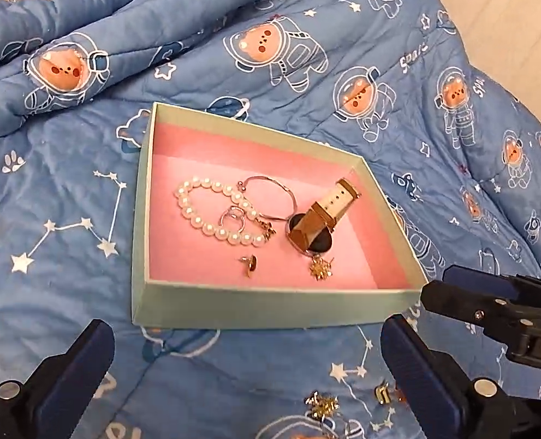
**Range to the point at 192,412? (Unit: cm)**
14.5 centimeters.

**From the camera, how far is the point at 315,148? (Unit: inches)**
11.5 inches.

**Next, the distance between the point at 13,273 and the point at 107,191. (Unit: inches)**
3.5 inches.

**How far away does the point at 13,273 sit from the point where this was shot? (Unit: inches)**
5.3 inches.

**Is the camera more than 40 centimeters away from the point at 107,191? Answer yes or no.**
No.

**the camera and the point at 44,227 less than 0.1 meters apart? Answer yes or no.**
No.

